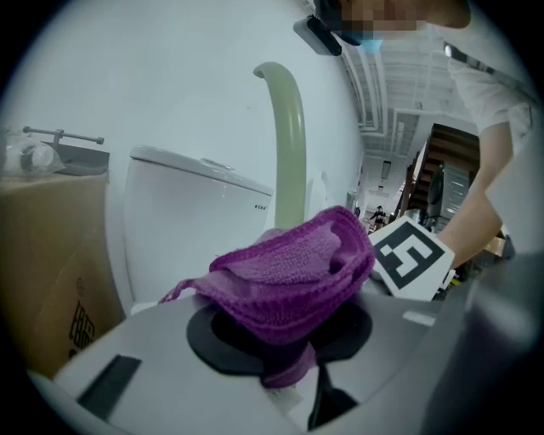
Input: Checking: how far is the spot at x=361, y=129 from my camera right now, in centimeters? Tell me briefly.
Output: Measured from the camera, the spot at x=361, y=129 is 189.7 centimeters away.
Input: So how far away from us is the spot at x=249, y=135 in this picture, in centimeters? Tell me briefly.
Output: The distance between the lens and the spot at x=249, y=135 is 50.7 centimeters.
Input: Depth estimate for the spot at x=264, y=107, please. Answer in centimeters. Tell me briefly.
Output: From the viewpoint of this photo, the spot at x=264, y=107 is 51.1 centimeters away.
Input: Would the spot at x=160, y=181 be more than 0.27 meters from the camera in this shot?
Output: no
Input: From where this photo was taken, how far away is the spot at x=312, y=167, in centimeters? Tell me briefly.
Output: In this image, the depth of the spot at x=312, y=167 is roughly 94.8 centimeters.
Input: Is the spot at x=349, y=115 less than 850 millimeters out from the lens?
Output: no
